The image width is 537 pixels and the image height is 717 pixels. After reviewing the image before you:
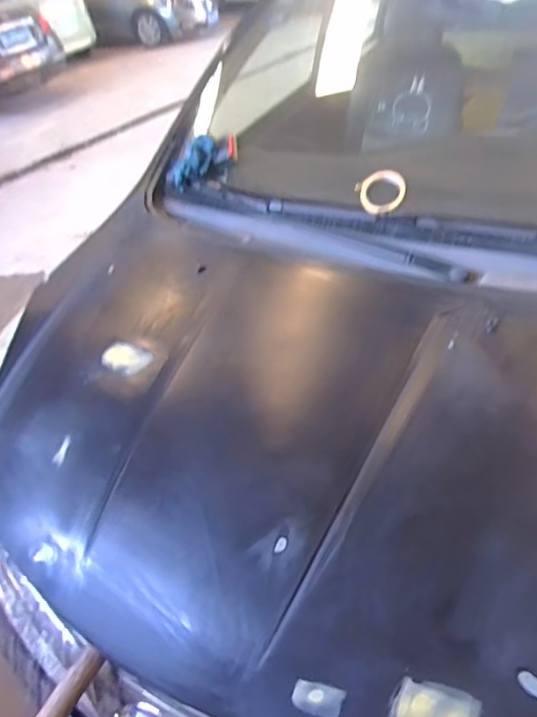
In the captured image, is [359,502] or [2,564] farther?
[2,564]

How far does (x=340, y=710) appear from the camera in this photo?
0.556 meters

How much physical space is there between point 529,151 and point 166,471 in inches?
51.69

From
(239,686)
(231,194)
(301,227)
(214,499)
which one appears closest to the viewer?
(239,686)

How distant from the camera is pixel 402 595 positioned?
579mm

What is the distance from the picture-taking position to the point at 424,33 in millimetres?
2083

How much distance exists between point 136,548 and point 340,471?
294 millimetres

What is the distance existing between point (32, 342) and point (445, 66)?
6.844 ft

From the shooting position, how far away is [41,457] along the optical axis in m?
0.851

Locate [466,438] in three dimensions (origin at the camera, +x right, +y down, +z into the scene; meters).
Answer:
(0.259, 0.104, 0.651)

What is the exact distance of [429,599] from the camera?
570mm

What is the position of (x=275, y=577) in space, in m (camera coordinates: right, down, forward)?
(0.010, 0.263, 0.624)

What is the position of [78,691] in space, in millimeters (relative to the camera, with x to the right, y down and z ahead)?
(-245, 431, 696)

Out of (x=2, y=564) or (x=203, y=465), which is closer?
(x=203, y=465)

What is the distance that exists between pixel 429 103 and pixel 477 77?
0.409 meters

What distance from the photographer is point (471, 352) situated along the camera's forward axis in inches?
29.40

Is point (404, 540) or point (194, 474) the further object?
point (194, 474)

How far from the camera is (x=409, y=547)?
60.2 cm

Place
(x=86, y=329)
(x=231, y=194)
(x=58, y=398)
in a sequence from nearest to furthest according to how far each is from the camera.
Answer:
(x=58, y=398) < (x=86, y=329) < (x=231, y=194)

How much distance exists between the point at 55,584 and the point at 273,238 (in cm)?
78.4

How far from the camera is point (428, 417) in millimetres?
690

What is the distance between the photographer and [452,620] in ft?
1.835

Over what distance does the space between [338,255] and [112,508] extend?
2.153ft
